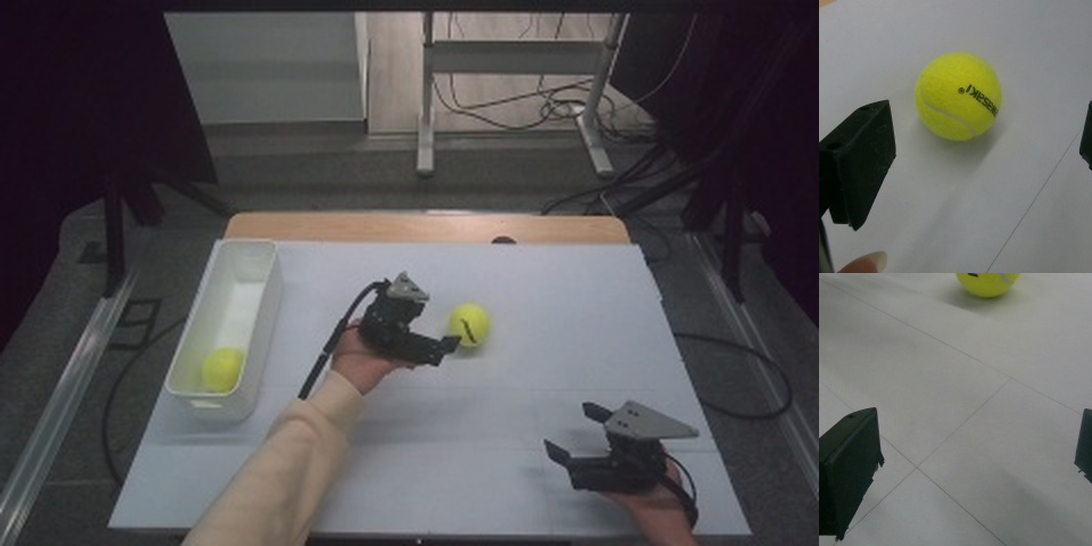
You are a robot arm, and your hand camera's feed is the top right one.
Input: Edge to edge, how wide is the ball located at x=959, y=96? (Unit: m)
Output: ~0.062 m
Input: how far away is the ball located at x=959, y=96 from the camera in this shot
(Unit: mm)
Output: ~162 mm
